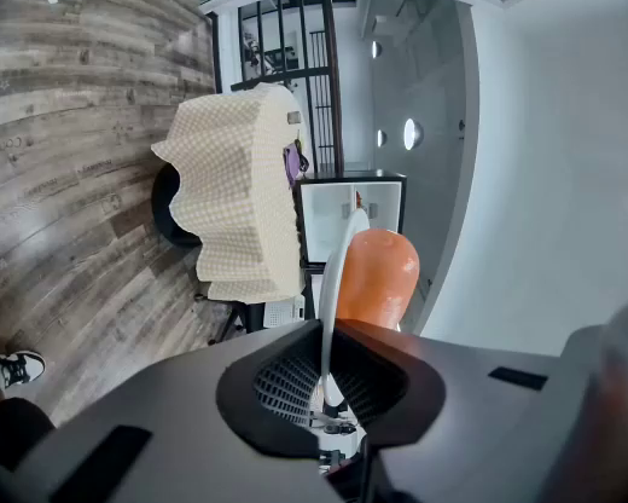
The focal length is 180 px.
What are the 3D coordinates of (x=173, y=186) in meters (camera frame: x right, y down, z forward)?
(-0.684, -0.292, 0.733)

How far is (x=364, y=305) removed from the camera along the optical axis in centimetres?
10.0

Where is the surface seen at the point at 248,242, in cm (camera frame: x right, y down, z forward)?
(-17.1, -2.2, 46.4)

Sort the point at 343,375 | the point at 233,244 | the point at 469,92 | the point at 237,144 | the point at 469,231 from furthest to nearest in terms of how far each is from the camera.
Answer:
the point at 469,231 → the point at 469,92 → the point at 233,244 → the point at 237,144 → the point at 343,375

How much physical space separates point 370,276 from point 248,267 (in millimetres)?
455

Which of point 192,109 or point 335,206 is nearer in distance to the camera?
point 192,109

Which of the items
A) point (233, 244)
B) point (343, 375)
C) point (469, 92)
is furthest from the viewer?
point (469, 92)

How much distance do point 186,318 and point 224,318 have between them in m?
0.43

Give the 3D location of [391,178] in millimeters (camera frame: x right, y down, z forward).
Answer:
(297, -277, 623)

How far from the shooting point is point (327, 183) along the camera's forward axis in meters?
0.67

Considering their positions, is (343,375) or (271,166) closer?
(343,375)

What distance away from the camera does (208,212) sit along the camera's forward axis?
40.2cm

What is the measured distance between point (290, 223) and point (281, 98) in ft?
1.56

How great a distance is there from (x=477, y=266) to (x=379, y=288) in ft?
7.58

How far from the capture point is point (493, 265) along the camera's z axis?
1543 millimetres

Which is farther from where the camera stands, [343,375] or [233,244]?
[233,244]

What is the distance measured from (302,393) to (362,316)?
54mm

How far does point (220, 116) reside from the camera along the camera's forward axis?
16.03 inches

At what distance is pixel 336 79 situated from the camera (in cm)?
97.0

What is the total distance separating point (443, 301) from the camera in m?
1.93

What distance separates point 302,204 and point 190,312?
3.083 ft

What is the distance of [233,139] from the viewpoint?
377 mm

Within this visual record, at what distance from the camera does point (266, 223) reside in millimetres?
486
